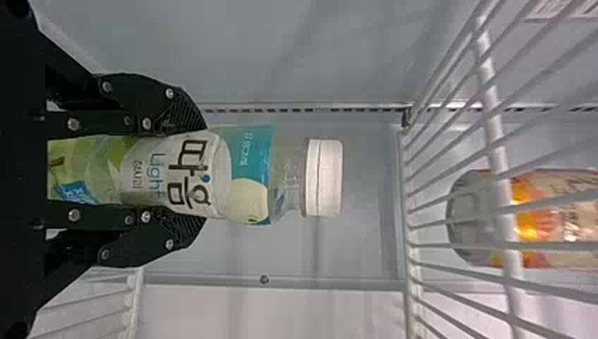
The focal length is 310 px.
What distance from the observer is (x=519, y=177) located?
18.4cm

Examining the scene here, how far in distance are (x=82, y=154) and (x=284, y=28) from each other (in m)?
0.151

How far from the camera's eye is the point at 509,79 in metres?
0.279

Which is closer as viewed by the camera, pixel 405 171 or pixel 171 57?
pixel 171 57

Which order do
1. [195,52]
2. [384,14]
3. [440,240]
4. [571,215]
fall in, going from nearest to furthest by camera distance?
[571,215], [384,14], [195,52], [440,240]

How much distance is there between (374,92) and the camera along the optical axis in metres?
0.307

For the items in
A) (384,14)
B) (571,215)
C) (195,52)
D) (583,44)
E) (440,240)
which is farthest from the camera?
(440,240)

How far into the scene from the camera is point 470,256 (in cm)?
19.4

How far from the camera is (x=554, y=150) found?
13.17 inches

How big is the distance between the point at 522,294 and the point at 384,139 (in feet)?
0.785

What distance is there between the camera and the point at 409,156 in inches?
13.20

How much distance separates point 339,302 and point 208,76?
0.255 m

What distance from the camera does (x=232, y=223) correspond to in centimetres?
35.2

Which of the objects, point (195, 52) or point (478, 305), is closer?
point (478, 305)

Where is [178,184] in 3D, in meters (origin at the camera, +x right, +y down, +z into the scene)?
(-0.058, 0.007, 0.141)

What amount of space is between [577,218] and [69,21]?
13.48 inches

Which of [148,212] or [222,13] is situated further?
[222,13]

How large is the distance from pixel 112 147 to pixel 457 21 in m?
0.228

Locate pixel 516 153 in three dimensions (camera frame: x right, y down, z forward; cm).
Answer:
(23.4, -1.6, 33.4)

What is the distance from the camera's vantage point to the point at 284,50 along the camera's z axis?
0.802ft

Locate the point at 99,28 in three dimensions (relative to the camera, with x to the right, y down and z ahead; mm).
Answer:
(-148, -101, 220)

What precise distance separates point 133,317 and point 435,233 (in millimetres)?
318

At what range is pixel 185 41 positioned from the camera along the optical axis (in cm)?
23.5
